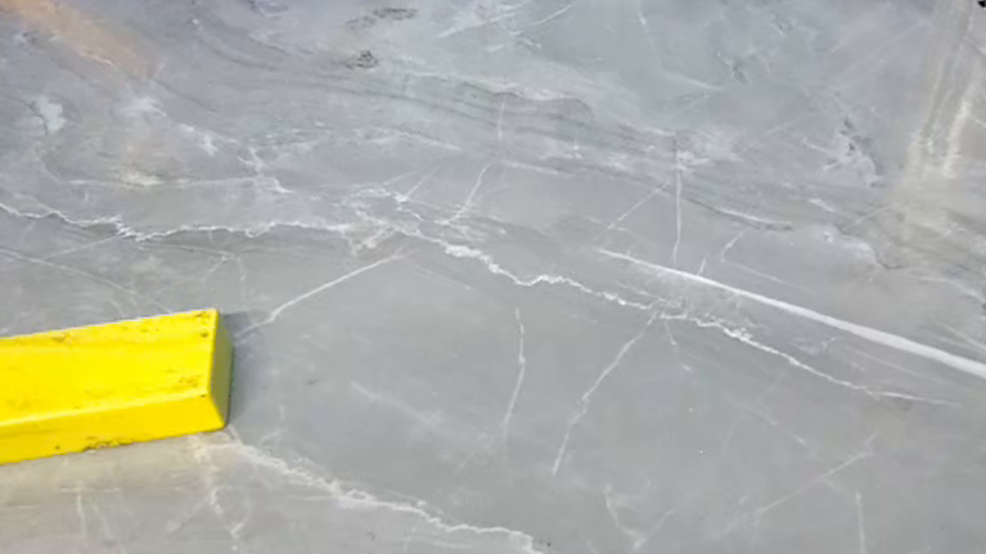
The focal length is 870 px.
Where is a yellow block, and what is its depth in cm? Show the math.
Location: (16, 399)
Edges: (11, 338), (30, 458)
Span in pixels = sqrt((30 - 11)^2 + (458 - 338)^2) = 121 px
Physical span ≈ 3.1 cm
Depth = focal length * physical span / span in pixels = 870 * 3.1 / 121 = 22.3 cm
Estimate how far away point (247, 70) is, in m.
0.339
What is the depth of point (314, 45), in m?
0.351
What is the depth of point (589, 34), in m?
0.361
